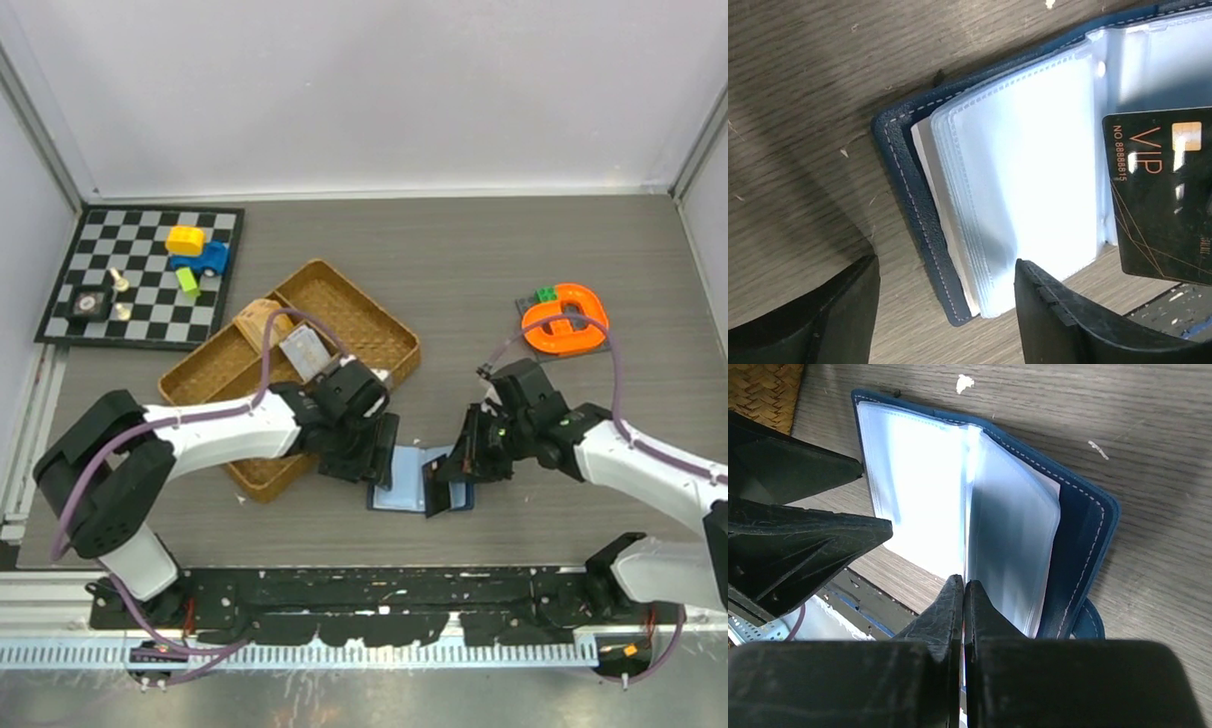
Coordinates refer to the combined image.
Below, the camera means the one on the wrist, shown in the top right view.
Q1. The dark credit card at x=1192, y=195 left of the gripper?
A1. no

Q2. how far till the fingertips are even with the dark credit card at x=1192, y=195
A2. 16 mm

